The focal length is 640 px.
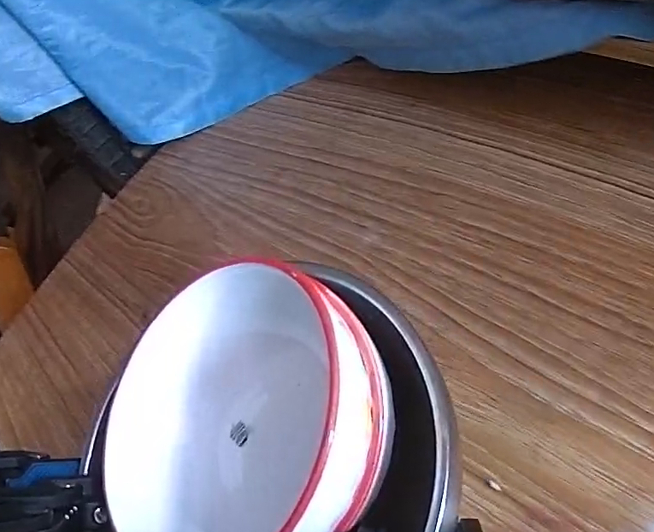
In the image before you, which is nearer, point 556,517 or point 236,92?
point 556,517

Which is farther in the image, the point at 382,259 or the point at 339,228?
the point at 339,228

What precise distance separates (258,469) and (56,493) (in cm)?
5.6

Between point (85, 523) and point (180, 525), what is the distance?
2.7 centimetres

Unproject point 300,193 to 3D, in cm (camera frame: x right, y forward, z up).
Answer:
(-1.7, 39.4, 4.5)

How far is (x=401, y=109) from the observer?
15.77 inches

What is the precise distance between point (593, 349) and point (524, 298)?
42 millimetres

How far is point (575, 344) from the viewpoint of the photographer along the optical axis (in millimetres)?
240

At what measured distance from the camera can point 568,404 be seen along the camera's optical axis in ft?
0.739

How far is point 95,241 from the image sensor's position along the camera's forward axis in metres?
0.495

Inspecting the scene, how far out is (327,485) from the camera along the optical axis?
11.0cm

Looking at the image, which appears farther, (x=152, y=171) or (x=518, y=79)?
(x=152, y=171)

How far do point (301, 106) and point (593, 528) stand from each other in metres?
0.361

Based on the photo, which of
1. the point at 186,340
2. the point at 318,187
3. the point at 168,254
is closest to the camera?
the point at 186,340

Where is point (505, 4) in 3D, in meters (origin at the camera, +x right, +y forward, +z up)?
(0.085, 0.293, 0.136)

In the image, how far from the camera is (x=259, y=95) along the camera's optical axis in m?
0.502

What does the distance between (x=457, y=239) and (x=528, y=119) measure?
0.092m

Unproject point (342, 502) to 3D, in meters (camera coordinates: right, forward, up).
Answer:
(0.002, 0.113, -0.044)

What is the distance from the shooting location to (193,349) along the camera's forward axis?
6.52 inches

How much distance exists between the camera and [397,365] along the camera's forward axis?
0.432 ft

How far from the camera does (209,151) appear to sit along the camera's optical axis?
489 mm

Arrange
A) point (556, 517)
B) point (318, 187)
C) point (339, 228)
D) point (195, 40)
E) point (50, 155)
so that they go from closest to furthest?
point (556, 517) < point (339, 228) < point (318, 187) < point (195, 40) < point (50, 155)

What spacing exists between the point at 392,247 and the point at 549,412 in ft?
0.419
